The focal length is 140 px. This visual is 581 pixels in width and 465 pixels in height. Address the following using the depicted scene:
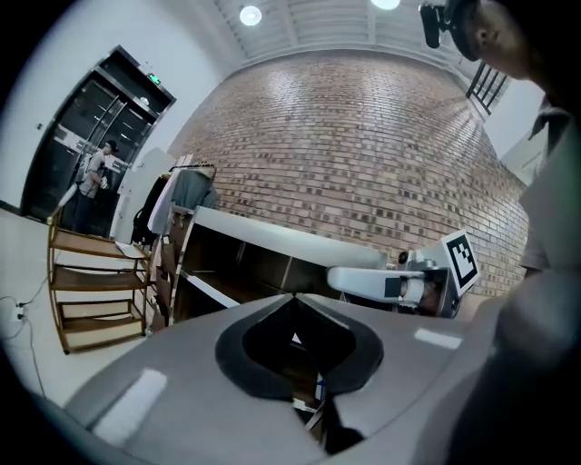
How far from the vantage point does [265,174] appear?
1131 millimetres

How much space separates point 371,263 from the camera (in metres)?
0.338

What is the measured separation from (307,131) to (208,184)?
1.017 metres

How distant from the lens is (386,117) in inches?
37.09

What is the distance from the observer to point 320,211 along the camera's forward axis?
3.067ft

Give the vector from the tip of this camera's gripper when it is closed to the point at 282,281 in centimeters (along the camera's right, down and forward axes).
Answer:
(-5.8, 26.4, 69.9)

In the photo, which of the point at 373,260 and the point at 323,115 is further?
the point at 323,115

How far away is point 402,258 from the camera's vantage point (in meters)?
0.165

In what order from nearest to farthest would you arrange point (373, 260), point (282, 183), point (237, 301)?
1. point (373, 260)
2. point (237, 301)
3. point (282, 183)

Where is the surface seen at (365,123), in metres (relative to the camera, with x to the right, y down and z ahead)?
(0.691, -0.991, 0.986)

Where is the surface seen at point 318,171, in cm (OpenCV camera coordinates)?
(21.2, -46.2, 100.4)

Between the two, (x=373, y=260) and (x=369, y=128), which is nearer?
(x=373, y=260)

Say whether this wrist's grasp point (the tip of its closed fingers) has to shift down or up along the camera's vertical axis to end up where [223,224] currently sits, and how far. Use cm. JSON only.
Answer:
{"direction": "up", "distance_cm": 7.5}

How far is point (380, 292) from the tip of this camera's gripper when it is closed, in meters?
0.084

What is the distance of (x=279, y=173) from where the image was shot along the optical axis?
1097mm

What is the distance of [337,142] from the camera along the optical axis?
101.6 centimetres

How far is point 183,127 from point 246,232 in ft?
11.994

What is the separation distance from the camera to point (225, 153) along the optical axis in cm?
137.6

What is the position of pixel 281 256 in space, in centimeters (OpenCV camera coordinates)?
(-5.7, 16.5, 85.0)

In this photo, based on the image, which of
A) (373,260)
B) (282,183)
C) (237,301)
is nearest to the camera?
(373,260)

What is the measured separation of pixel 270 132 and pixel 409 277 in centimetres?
161.3

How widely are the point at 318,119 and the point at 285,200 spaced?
93.6 cm

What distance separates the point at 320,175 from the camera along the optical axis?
0.992m

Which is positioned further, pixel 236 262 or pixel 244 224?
pixel 236 262

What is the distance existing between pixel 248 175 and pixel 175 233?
2.677ft

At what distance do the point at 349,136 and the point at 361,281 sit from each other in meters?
1.304

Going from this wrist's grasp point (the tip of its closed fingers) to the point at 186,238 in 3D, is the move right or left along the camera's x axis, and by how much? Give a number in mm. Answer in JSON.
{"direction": "left", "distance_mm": 479}
